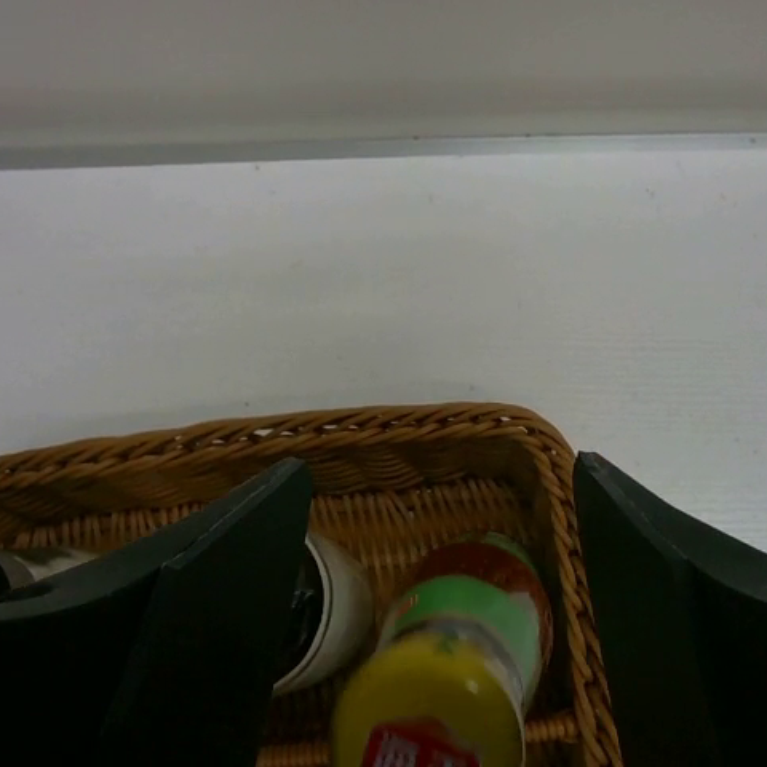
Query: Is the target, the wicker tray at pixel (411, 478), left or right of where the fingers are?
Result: Left.
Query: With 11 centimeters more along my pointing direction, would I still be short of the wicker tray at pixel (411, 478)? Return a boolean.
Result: False
